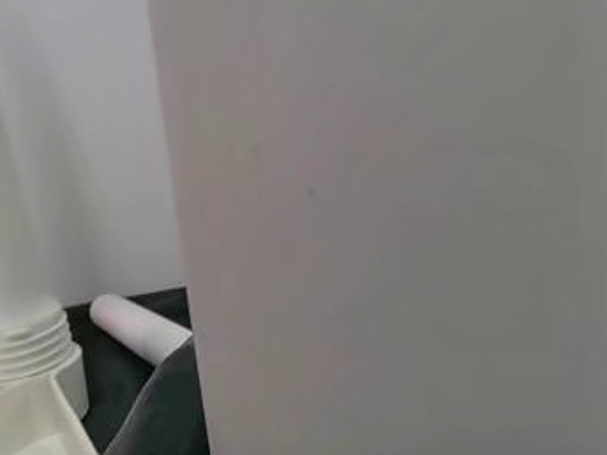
The leg @ (413, 249) from pixel (134, 427), distance? A rough figure will do.
32mm
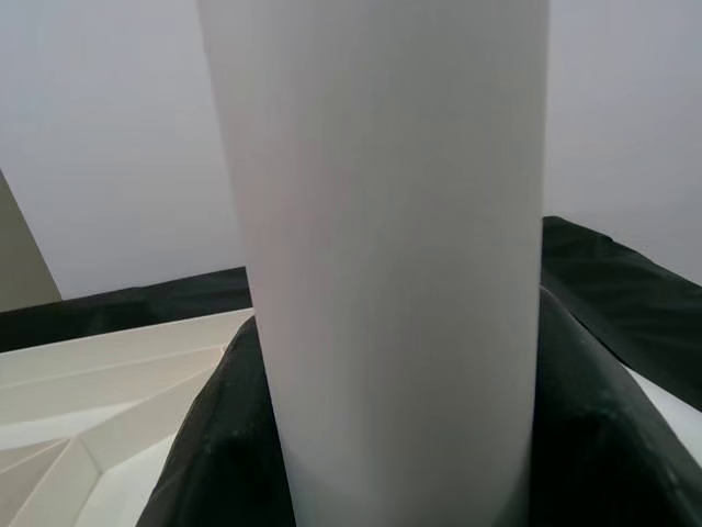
Pixel (425, 382) from pixel (348, 157), distance? A rough figure will do.
29mm
